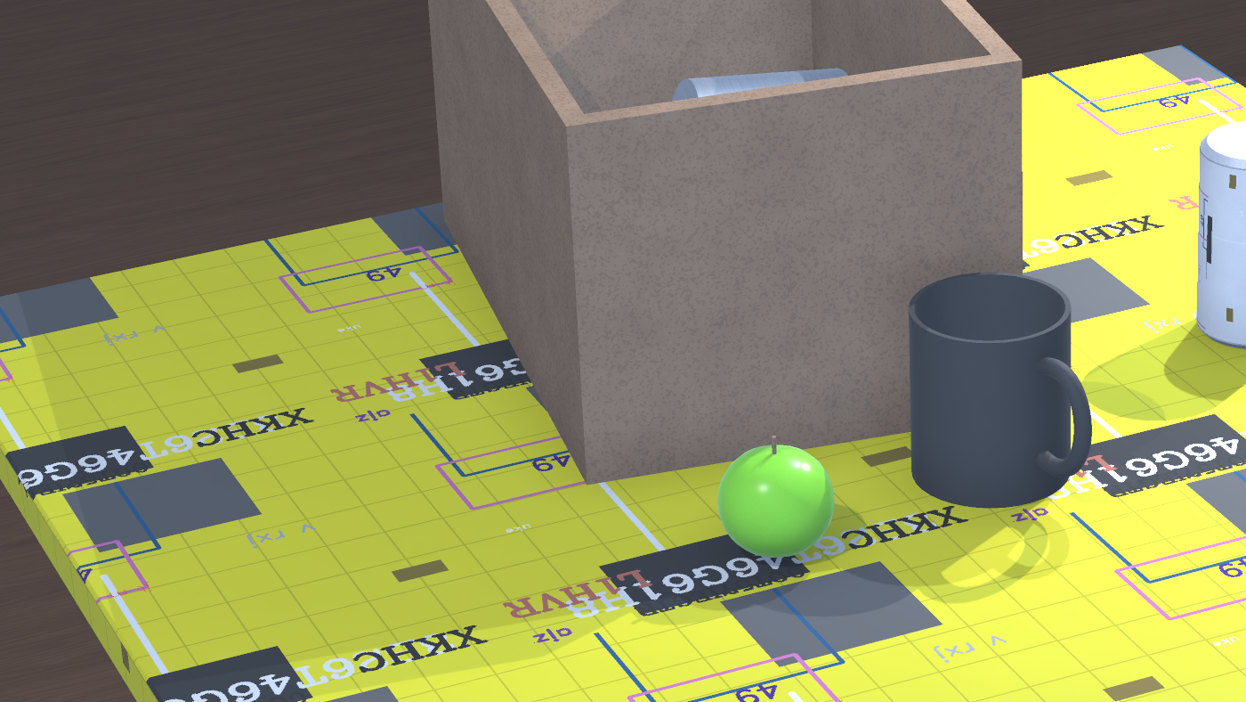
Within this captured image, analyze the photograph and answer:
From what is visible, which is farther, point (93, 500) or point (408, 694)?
point (93, 500)

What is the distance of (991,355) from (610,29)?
478mm

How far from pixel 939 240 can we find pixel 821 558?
20.3cm

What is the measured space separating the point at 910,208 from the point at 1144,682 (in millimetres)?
333

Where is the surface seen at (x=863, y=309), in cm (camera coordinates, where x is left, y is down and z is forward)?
(-13.6, -2.3, 229.4)

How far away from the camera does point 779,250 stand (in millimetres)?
2265

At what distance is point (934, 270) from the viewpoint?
7.530ft

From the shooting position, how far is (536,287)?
2.35m

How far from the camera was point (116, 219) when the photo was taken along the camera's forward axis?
442.0cm

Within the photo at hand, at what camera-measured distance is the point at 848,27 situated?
99.87 inches

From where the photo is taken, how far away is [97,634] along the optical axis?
222.4 cm

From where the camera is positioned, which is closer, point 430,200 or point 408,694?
point 408,694

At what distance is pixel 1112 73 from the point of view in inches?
109.98

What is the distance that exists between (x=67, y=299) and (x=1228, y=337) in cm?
72.0

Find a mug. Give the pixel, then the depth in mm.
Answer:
(994, 391), 2219 mm

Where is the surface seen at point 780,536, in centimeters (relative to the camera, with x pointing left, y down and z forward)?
(-8.5, 10.0, 218.3)

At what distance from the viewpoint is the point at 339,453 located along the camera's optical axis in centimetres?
234.5

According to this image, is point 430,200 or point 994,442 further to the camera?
point 430,200
